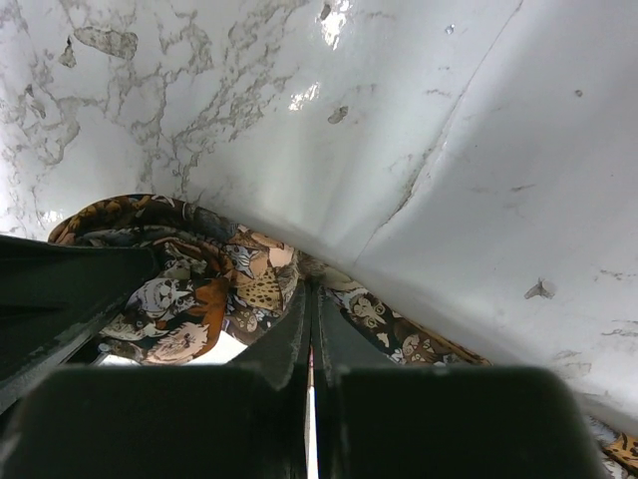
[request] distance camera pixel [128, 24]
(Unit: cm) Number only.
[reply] 12.8
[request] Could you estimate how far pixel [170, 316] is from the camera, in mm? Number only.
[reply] 137
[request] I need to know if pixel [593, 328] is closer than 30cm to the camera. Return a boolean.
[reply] true
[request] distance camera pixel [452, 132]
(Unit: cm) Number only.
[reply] 11.0
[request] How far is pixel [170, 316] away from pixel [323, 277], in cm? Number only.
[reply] 5.6
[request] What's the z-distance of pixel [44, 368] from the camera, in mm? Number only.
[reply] 106
